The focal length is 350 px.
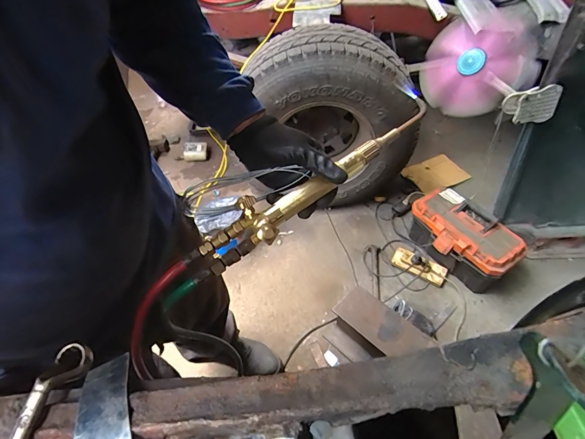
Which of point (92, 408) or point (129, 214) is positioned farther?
point (129, 214)

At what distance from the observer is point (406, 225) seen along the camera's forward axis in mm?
1567

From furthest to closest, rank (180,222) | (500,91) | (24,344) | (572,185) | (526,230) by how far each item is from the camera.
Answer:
(526,230)
(572,185)
(500,91)
(180,222)
(24,344)

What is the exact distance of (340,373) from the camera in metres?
0.255

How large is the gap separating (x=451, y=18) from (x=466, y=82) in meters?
0.344

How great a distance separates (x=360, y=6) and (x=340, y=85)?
1.691 ft

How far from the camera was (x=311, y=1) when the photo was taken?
133.7 cm

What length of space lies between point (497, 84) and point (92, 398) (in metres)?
1.327

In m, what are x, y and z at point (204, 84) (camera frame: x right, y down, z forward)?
(-0.108, -0.165, 0.420)

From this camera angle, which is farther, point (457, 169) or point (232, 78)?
point (457, 169)

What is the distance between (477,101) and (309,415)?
1165 mm

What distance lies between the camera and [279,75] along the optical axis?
1.144m

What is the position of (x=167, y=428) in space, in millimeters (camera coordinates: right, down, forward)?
(-86, 143, 237)

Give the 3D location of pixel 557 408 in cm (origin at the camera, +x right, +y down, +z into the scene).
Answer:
(13.8, 9.9, 18.8)

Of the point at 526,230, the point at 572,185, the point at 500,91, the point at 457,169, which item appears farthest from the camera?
the point at 457,169

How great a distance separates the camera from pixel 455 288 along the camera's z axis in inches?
55.49

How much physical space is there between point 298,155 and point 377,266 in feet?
3.649

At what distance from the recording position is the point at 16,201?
216mm

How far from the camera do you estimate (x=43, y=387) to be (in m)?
0.257

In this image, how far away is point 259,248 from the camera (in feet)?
5.051

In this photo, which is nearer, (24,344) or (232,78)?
(24,344)

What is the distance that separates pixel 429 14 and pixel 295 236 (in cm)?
100.7

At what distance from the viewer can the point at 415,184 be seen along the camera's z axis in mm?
1739
